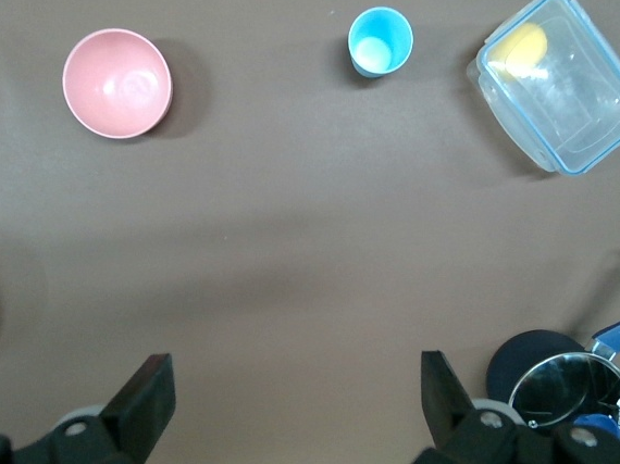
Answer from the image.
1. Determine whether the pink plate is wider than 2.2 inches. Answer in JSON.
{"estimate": true}
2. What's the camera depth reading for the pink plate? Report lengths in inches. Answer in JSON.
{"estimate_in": 23}
